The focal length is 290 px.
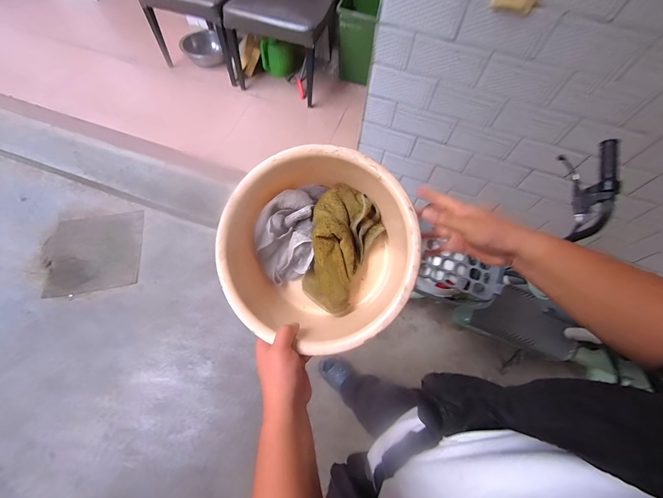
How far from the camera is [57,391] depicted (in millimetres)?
1399

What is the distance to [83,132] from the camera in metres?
1.954

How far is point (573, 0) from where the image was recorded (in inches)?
25.55

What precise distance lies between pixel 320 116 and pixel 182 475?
6.896ft

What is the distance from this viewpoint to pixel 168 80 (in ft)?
7.069

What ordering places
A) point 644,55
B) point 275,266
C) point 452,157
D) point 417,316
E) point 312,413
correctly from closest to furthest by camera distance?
1. point 275,266
2. point 644,55
3. point 452,157
4. point 312,413
5. point 417,316

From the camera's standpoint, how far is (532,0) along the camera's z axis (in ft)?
2.185

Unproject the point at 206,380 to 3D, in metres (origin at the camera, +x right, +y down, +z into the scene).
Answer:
(-0.610, 0.641, 1.416)

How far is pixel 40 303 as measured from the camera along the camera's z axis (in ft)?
5.196

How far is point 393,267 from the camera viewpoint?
526mm

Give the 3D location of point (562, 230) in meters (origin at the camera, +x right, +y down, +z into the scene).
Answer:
(0.968, -0.077, 1.212)

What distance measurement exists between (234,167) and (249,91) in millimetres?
566

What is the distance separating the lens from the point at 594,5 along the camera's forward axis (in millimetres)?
644

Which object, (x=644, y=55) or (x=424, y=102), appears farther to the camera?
(x=424, y=102)

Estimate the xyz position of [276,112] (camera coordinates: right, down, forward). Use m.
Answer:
(-0.365, -0.915, 1.933)

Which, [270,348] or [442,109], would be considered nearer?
[270,348]

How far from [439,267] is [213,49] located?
2331 millimetres

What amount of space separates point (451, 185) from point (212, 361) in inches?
55.60

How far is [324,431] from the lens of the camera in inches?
51.72

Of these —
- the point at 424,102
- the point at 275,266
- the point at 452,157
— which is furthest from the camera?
the point at 452,157

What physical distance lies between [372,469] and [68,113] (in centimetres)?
270.6

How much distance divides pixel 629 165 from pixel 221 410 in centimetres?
186.4
